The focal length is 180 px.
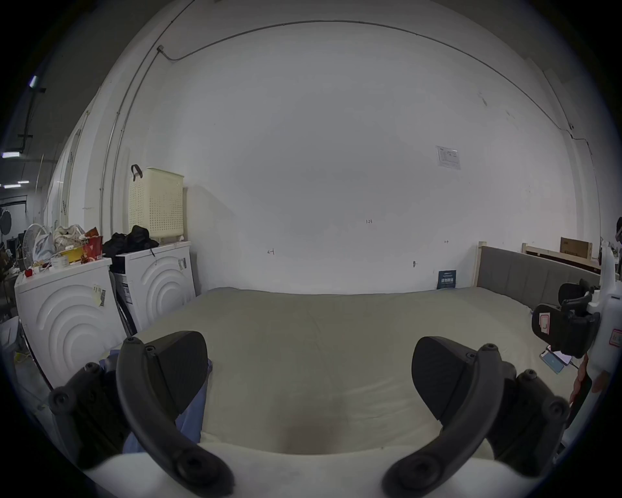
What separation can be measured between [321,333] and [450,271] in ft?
3.612

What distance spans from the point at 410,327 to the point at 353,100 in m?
1.448

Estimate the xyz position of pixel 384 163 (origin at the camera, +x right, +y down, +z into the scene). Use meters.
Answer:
(0.478, -0.565, 1.065)

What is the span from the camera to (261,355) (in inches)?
21.20

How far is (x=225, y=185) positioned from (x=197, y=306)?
823 millimetres

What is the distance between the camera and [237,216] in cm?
118.0

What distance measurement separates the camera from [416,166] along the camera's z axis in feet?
3.443

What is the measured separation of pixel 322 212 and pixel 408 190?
1.985 ft

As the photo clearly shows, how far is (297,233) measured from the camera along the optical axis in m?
1.165

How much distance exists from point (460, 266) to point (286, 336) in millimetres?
1335

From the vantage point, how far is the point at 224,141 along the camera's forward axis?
110.7 cm

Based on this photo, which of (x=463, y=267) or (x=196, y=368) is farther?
(x=463, y=267)

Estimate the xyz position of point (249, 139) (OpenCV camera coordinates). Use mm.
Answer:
(-433, -772, 1096)

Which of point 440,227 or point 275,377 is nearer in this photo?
point 275,377

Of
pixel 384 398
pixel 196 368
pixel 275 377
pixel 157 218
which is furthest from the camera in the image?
pixel 157 218

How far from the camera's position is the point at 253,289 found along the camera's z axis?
1.237 m

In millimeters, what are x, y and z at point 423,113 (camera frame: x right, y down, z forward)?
(854, -1042, 972)

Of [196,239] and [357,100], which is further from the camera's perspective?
[196,239]

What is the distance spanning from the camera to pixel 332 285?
3.901 ft

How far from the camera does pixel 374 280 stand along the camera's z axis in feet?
3.833

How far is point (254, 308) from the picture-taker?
916mm

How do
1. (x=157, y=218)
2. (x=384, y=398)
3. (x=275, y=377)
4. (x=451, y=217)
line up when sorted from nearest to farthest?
(x=384, y=398) → (x=275, y=377) → (x=157, y=218) → (x=451, y=217)

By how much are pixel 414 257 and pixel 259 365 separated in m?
1.122
